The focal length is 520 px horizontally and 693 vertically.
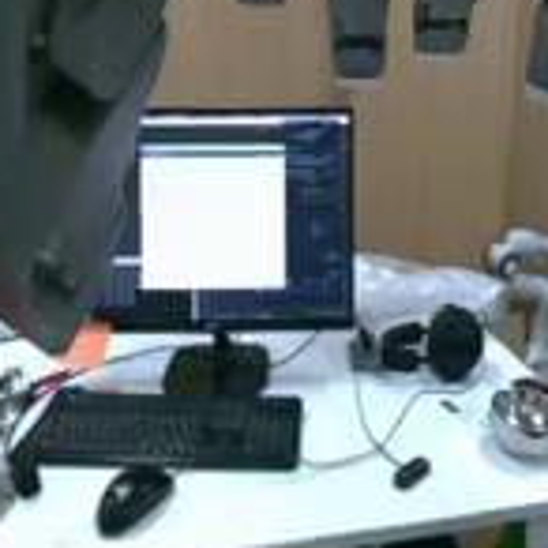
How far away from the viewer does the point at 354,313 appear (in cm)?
102.0

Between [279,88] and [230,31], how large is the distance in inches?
12.82

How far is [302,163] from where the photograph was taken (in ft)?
3.273

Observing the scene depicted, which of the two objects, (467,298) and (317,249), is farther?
(467,298)

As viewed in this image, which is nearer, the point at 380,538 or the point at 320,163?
the point at 380,538

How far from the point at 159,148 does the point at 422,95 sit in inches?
75.74

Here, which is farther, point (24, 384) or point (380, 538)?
point (24, 384)

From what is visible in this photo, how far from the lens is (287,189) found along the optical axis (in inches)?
39.49

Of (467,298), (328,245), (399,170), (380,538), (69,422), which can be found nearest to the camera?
(380,538)

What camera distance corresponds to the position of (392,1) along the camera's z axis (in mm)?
2499

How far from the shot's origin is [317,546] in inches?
27.33

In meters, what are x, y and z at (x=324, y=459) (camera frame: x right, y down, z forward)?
(0.081, 0.218, 0.825)

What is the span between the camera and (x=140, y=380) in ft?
3.436

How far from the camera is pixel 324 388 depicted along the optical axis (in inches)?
39.80

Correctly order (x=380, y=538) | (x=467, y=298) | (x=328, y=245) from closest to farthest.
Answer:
(x=380, y=538) → (x=328, y=245) → (x=467, y=298)

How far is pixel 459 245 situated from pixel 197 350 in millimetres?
1957

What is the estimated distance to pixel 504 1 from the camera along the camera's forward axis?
2516mm

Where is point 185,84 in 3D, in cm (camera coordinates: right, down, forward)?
(-44.6, -73.1, 261.7)

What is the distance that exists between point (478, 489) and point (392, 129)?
203.8 centimetres

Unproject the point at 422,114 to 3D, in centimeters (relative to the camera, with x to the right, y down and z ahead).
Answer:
(77.5, -62.8, 259.1)

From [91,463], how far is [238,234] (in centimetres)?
38.9

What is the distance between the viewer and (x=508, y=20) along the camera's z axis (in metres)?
2.535

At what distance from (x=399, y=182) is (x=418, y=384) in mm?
1758
